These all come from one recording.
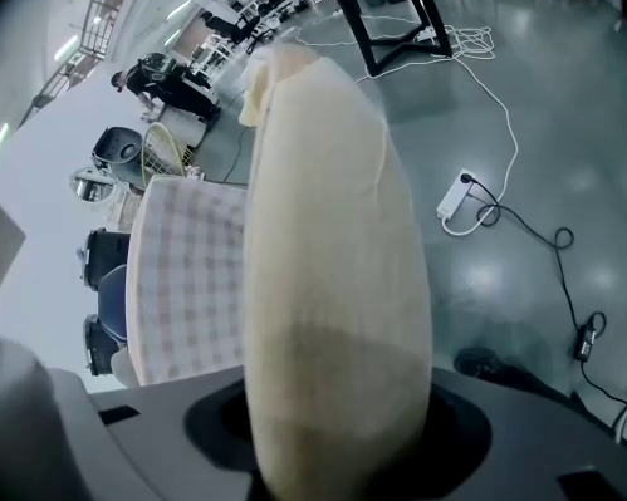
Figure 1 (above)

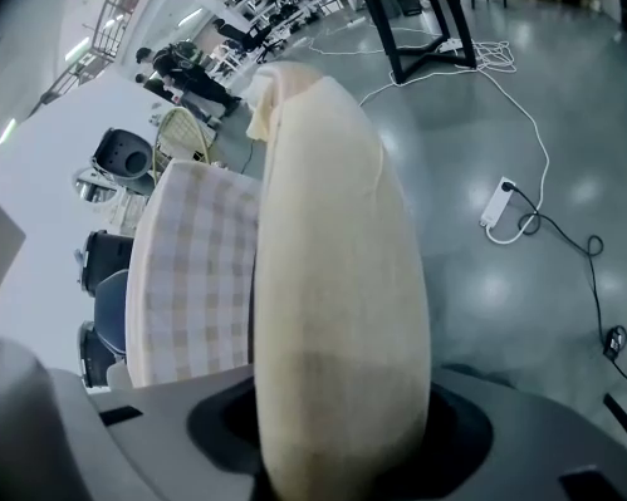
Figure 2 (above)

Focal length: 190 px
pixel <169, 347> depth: 295 millimetres.
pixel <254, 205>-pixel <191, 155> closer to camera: Pixel <254, 205>.
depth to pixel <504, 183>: 439 millimetres.
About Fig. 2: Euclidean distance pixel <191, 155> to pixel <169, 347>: 3320 millimetres.
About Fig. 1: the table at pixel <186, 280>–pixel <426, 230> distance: 766 millimetres.
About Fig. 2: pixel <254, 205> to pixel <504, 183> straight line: 804 millimetres.
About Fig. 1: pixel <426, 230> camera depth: 590 millimetres.
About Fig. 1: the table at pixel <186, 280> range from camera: 483 millimetres.
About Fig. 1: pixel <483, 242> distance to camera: 472 millimetres.
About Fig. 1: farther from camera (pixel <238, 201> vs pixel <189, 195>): Pixel <238, 201>.
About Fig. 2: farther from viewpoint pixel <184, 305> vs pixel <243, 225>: Pixel <243, 225>.
